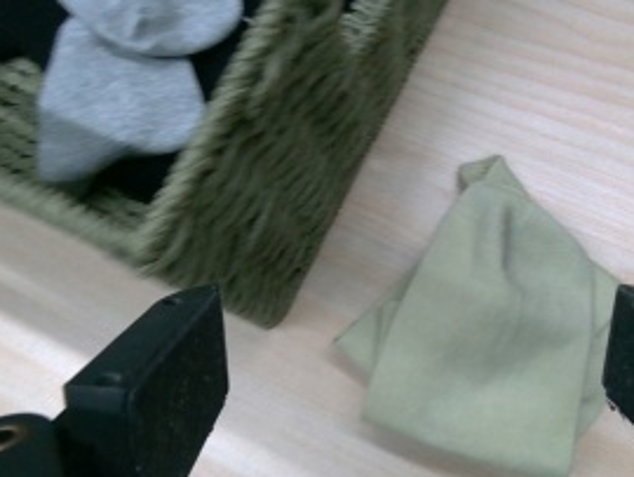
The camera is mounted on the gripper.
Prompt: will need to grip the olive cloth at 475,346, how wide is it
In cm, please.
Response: about 9 centimetres

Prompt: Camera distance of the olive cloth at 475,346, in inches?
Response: about 8 inches

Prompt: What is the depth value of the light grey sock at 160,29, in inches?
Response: about 9 inches

